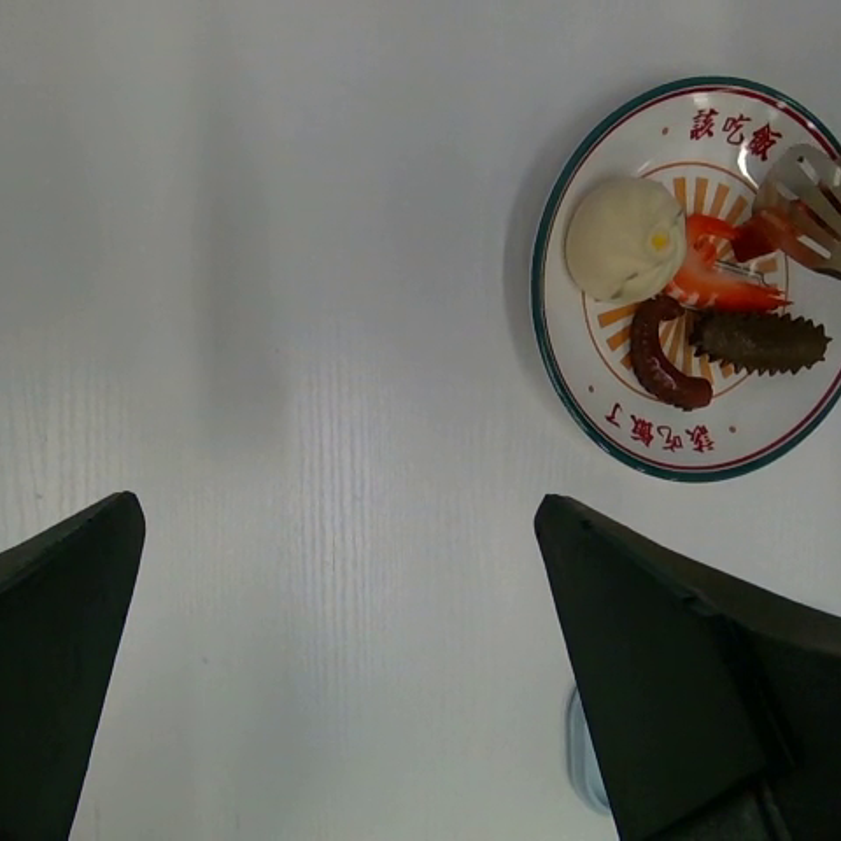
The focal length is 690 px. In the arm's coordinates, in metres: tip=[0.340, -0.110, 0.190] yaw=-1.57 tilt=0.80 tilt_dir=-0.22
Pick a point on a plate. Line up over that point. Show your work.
Plate: pixel (706, 139)
Going straight down, the gripper lands at: (265, 434)
Gap right in the picture ≈ 0.220 m
Gap up in the picture ≈ 0.148 m
Picture right, in the arm's axes = (cos(yaw), sin(yaw)) = (cos(-1.57), sin(-1.57)) = (0.001, -1.000)
Picture up, in the arm's axes = (-sin(yaw), cos(yaw)) = (1.000, 0.001)
Move = gap right * picture right + gap up * picture up = 0.220 * (0.001, -1.000) + 0.148 * (1.000, 0.001) = (0.148, -0.220) m
New position = tip + move = (0.340, -0.110) + (0.148, -0.220) = (0.488, -0.330) m
Distance to move = sqrt(0.148^2 + (-0.220)^2) = 0.265 m
Lined up already (within 0.02 m)? 0.265 >= 0.02, so no
